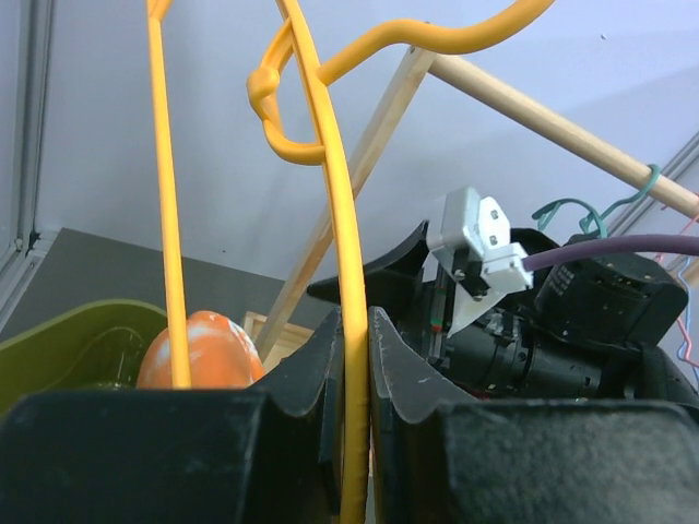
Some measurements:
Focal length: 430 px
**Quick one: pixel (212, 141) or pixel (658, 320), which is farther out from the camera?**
pixel (212, 141)

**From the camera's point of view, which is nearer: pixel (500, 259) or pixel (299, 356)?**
pixel (299, 356)

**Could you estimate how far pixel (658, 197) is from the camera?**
21.0 inches

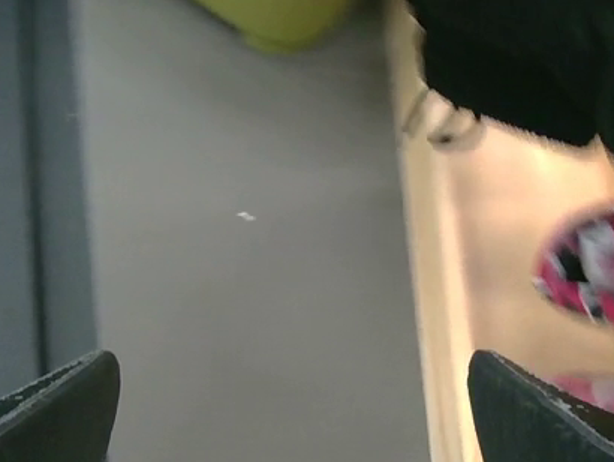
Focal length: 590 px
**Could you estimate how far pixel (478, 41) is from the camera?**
10.5 inches

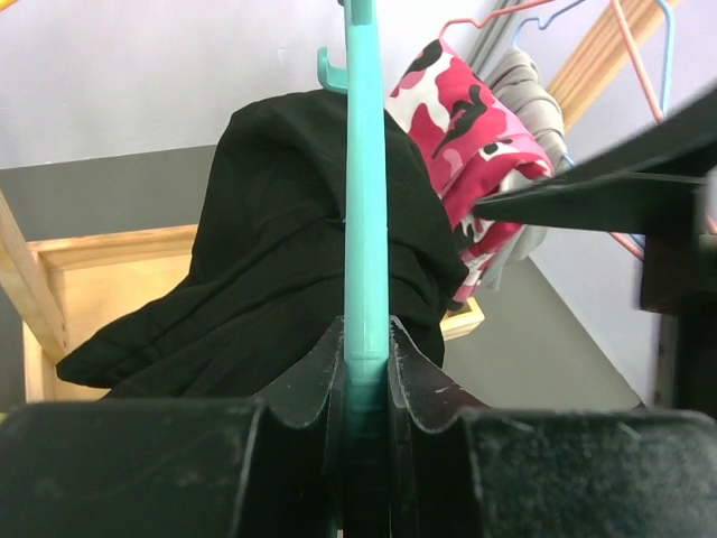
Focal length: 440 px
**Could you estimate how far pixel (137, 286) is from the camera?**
22.4 inches

